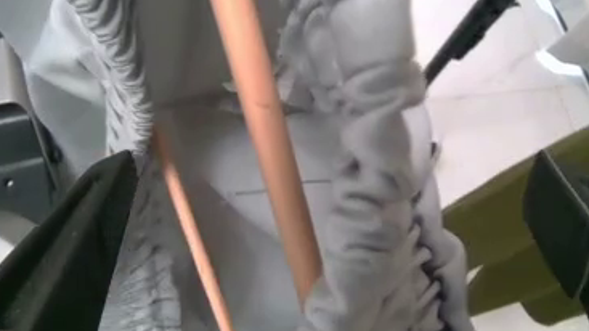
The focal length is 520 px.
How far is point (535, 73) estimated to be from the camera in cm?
147.4

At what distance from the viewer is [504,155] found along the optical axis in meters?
1.35

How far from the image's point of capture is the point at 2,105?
1.085ft

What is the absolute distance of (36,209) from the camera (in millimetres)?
340

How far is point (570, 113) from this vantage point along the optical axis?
4.730 ft

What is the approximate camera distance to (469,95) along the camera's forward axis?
140.0cm

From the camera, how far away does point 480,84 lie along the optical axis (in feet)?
4.67
